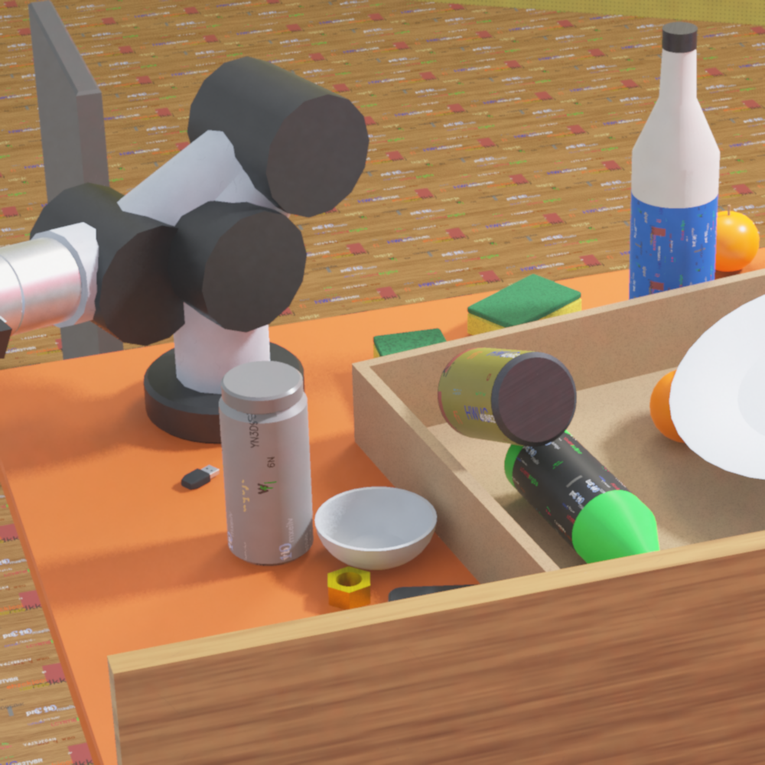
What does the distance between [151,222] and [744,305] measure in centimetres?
50.7

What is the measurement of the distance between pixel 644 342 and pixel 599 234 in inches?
80.58

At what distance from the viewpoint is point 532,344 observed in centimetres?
214.1

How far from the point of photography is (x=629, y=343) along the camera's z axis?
2183 mm

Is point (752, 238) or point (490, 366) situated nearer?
point (490, 366)

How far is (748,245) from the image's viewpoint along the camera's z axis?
7.744ft

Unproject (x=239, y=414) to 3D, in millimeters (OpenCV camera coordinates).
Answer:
(-108, 24, 1890)

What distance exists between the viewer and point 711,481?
6.700 ft

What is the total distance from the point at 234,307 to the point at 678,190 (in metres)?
0.401

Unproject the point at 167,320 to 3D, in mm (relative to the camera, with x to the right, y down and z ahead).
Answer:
(-181, -52, 2096)

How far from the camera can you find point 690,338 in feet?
7.249

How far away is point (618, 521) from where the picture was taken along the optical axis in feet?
6.187

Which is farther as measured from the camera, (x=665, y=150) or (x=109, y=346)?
(x=109, y=346)

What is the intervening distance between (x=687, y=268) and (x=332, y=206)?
1.076 feet

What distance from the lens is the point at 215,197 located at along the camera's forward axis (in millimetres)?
2070

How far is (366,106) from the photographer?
15.576ft

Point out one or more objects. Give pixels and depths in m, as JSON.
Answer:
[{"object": "jar", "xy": [266, 463], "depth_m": 1.901}, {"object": "USB stick", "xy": [199, 477], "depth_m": 2.058}]

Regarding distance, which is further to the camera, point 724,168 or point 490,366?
point 724,168
